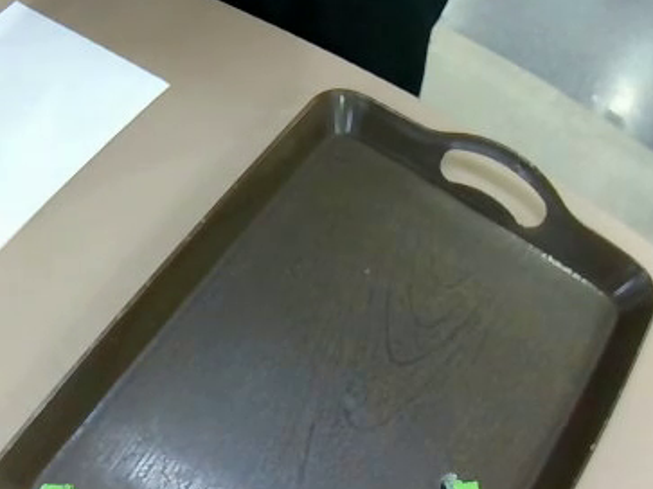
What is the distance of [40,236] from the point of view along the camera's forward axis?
0.429m

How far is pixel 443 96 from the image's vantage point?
176.9 cm

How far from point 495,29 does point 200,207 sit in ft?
5.709

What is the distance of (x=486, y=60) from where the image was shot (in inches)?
73.16

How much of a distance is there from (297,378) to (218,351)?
5.2cm

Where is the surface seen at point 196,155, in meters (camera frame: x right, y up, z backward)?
(-0.093, 0.066, -0.466)

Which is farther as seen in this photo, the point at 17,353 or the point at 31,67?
the point at 31,67

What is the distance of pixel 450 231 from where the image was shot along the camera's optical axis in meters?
0.449

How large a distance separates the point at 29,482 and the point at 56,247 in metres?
0.164

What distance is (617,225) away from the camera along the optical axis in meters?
0.465

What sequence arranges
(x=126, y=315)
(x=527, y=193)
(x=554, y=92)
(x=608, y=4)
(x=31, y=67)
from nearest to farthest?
1. (x=126, y=315)
2. (x=527, y=193)
3. (x=31, y=67)
4. (x=554, y=92)
5. (x=608, y=4)

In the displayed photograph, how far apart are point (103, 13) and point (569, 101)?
158.3 centimetres

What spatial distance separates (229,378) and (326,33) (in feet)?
1.478

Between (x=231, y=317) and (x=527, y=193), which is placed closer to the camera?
(x=231, y=317)

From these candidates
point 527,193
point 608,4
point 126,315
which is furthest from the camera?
point 608,4

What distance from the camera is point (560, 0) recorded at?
2045 millimetres

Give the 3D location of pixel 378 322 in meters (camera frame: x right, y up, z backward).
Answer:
(0.034, -0.049, -0.412)

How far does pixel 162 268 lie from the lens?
1.304 ft

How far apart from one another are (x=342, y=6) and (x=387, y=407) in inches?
17.73

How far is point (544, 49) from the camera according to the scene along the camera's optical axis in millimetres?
1913

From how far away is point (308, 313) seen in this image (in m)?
0.412

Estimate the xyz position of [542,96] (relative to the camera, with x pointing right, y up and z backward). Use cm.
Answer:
(63.7, 44.0, -181.1)

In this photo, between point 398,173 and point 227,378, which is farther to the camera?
point 398,173
